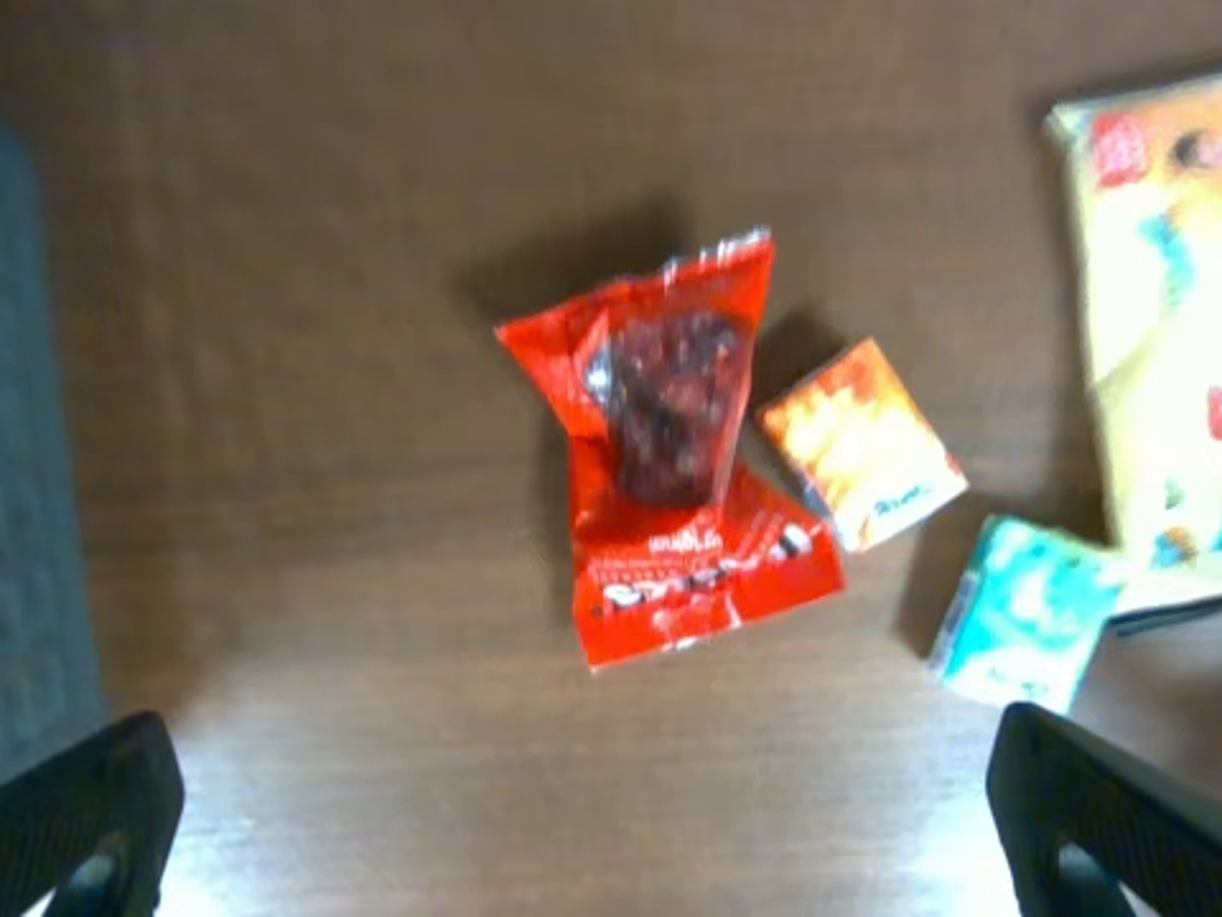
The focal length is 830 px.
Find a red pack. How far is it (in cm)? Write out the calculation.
Position in the image: (703, 551)
Opposite edges: (632, 280), (727, 626)
Span in the image = √((727 − 632)² + (626 − 280)²) = 359 px
Real span ≈ 14.4 cm
Depth = focal length × real span / span in the image = 830 × 14.4 / 359 = 33.3 cm
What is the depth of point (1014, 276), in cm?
35.6
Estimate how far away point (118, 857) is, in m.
0.083
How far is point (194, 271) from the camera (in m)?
0.365
